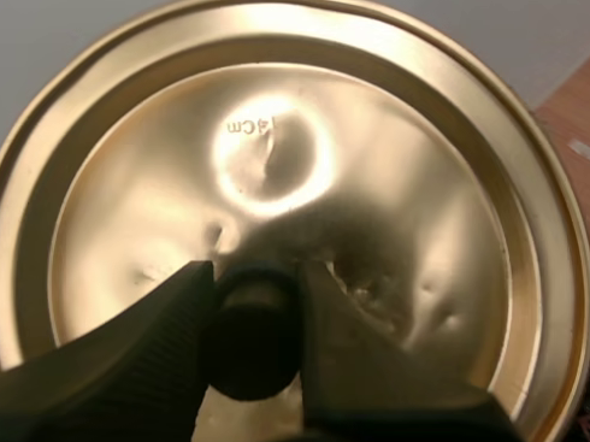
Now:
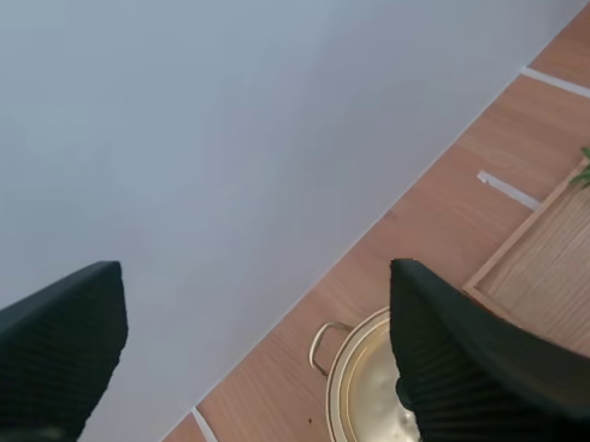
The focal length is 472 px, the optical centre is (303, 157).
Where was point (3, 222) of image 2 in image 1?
hidden
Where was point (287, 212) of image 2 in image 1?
hidden
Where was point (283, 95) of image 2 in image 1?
hidden
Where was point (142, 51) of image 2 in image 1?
hidden
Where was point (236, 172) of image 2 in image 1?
hidden
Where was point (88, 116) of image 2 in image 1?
hidden
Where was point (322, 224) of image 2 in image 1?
hidden
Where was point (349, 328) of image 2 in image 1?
hidden
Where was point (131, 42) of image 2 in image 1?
hidden
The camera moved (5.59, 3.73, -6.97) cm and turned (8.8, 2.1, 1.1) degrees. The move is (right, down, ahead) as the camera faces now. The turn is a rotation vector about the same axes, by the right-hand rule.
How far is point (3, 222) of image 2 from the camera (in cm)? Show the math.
Match in image 1: hidden, so can't triangulate
Depth: about 34.2 cm
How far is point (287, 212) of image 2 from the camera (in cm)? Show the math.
Match in image 1: hidden, so can't triangulate
Depth: about 50.9 cm
